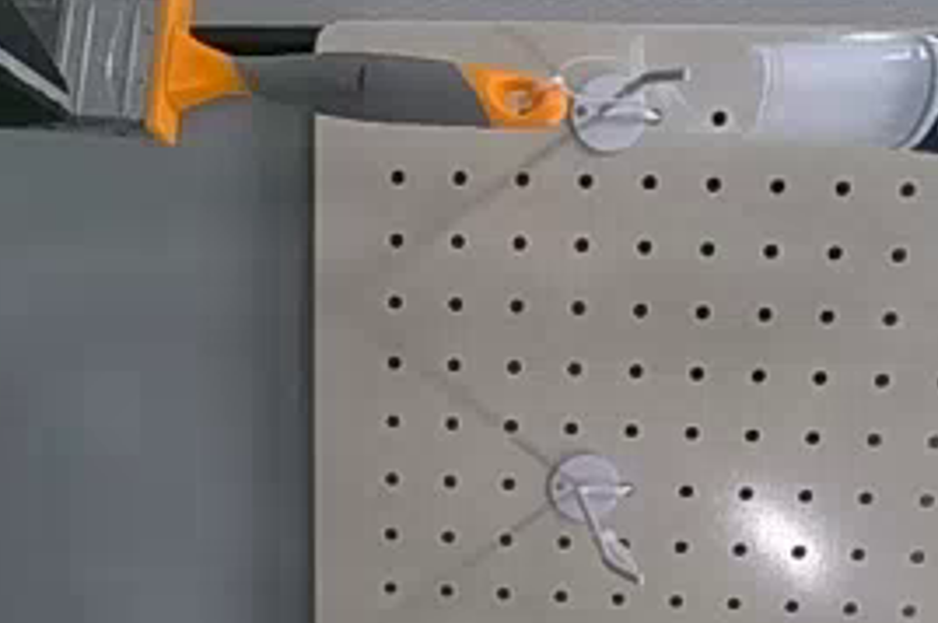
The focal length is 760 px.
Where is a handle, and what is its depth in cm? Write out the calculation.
Pixel: (355, 85)
Endpoints: (242, 79), (566, 99)
Size in the image = sqrt((566 - 242)^2 + (99 - 79)^2) = 325 px
Real size: about 11.4 cm
Distance from the camera = focal length * real size / size in the image = 760 * 11.4 / 325 = 26.7 cm
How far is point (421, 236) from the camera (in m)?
0.358
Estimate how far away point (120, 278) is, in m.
0.401
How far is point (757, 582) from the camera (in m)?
0.379
